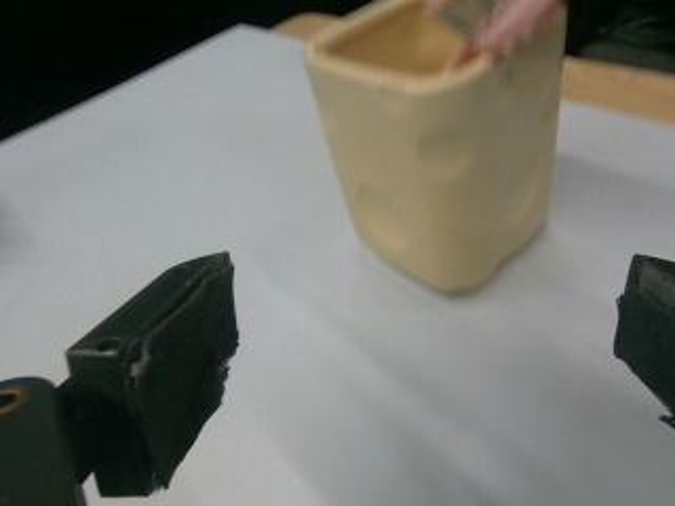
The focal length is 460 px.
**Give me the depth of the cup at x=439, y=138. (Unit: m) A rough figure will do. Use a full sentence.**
Relative to the camera, the cup at x=439, y=138 sits at a depth of 0.15 meters.

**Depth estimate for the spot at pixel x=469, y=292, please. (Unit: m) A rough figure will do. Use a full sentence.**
The spot at pixel x=469, y=292 has a depth from the camera of 0.22 meters.

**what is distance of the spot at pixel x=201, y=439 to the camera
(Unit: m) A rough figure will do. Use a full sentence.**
The estimated depth of the spot at pixel x=201, y=439 from the camera is 0.20 meters.

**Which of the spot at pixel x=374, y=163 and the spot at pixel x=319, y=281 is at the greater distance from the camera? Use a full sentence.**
Comparing how far the spot at pixel x=374, y=163 and the spot at pixel x=319, y=281 are from the camera, the farther is the spot at pixel x=319, y=281.

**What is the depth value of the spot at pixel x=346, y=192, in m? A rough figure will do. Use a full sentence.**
The estimated depth of the spot at pixel x=346, y=192 from the camera is 0.22 meters.

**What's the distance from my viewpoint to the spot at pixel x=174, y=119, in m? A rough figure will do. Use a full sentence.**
The camera's distance to the spot at pixel x=174, y=119 comes out to 0.43 meters.

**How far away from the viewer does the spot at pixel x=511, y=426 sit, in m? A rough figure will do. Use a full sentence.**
The camera's distance to the spot at pixel x=511, y=426 comes out to 0.17 meters.

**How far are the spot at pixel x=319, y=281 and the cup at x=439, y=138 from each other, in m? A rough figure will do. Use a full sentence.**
Measured in 3D, the distance from the spot at pixel x=319, y=281 to the cup at x=439, y=138 is 0.12 meters.

